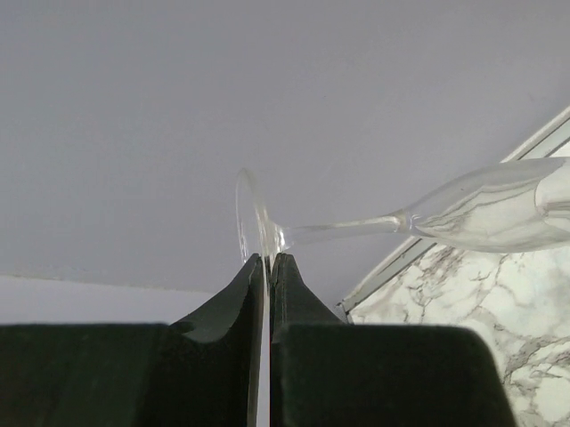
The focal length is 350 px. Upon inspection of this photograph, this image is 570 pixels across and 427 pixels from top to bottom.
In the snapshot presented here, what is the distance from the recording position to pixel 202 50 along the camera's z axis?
1.051ft

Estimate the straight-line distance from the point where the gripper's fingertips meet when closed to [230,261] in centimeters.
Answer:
44.1

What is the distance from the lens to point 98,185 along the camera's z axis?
1.337ft

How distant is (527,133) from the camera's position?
48.5 centimetres

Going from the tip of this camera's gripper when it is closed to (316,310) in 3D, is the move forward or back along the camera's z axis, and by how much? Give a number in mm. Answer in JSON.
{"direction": "back", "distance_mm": 64}

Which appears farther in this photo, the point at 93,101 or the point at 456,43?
the point at 456,43

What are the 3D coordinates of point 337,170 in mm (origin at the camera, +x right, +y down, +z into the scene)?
(67, -65, 475)

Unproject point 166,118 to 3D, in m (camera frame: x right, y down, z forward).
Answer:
(-0.128, -0.104, 0.363)

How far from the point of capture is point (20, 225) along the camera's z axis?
16.77 inches

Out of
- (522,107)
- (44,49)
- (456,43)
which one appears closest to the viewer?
(44,49)

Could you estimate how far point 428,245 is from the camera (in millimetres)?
592

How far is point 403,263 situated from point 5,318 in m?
0.605

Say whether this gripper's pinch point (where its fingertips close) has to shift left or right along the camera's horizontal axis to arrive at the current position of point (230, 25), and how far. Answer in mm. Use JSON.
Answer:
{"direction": "left", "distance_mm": 45}

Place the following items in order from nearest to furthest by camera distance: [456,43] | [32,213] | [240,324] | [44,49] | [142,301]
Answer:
1. [240,324]
2. [44,49]
3. [456,43]
4. [32,213]
5. [142,301]

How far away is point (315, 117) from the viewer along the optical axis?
0.403 meters

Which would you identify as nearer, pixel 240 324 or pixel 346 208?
pixel 240 324

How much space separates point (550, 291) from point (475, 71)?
0.283 metres

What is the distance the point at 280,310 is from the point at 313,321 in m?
0.011

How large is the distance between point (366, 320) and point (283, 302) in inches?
24.58

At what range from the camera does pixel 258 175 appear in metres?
0.451

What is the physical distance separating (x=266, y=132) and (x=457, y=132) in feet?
0.848

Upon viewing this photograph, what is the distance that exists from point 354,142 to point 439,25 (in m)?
0.153

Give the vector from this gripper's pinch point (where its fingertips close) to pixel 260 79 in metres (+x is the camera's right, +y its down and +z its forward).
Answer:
(-0.021, -0.159, 0.204)

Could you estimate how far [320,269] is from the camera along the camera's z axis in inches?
25.81

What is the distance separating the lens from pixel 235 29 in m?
0.313

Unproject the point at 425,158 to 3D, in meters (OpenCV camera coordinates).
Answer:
(0.193, -0.084, 0.489)

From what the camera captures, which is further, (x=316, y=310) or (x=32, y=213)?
(x=32, y=213)
